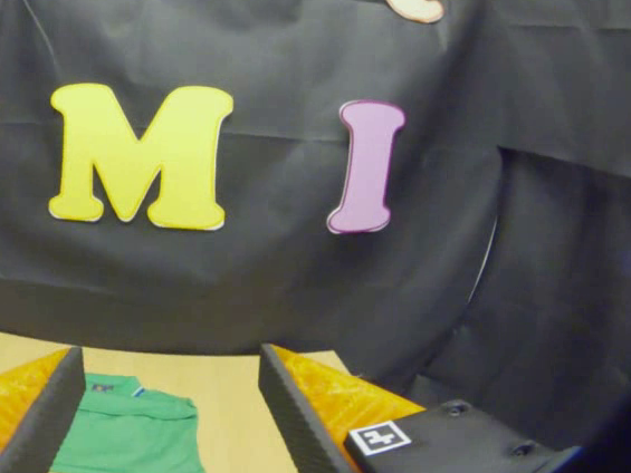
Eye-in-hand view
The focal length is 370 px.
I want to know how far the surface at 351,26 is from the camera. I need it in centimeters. 70.2
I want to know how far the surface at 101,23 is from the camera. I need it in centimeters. 50.9
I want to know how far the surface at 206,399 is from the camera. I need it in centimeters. 63.0
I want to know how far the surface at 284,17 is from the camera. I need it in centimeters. 65.3
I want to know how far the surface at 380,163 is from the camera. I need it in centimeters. 75.2
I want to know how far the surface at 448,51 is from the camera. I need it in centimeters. 76.5
